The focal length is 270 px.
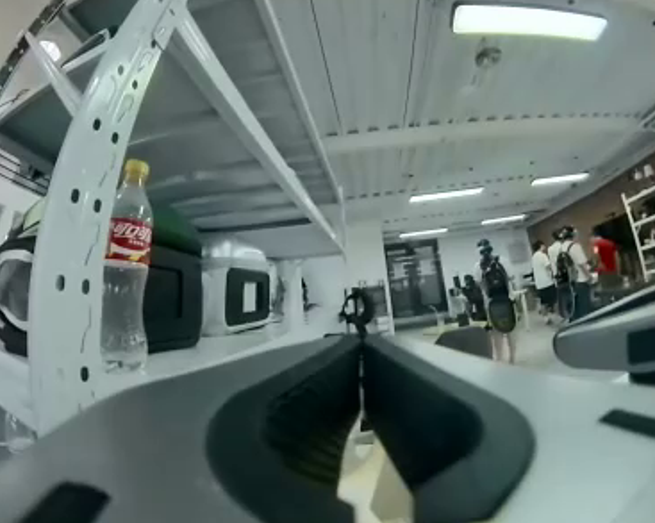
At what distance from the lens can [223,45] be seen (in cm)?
64.4

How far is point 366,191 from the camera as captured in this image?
14.908 feet

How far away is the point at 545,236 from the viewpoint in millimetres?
4554

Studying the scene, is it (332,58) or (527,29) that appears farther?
(332,58)

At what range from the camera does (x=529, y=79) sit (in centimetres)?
179.7

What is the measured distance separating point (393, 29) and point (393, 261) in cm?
428.9

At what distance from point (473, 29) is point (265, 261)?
172.5 cm

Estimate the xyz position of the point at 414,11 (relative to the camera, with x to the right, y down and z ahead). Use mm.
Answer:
(564, -1691, 1278)

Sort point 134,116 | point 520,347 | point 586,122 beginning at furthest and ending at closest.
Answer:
point 520,347 > point 586,122 > point 134,116

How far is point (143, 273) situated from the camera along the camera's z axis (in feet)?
0.949

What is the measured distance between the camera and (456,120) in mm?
2541

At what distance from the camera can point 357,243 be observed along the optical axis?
5.392 meters

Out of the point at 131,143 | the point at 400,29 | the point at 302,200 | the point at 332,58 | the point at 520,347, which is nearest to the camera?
the point at 131,143

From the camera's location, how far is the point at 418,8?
1.245 metres

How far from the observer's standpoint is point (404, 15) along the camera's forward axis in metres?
1.315

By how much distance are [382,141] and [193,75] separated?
109.55 inches

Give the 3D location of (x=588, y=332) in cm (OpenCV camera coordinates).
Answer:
(14.9, 5.1, 11.8)

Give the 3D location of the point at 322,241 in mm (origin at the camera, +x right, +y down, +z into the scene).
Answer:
(-30, -105, 1477)

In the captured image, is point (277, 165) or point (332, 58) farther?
point (332, 58)

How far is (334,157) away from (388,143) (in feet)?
2.717

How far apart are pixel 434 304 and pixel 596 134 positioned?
4.161 metres

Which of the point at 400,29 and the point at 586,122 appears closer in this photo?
the point at 400,29

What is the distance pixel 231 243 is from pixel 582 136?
4776mm
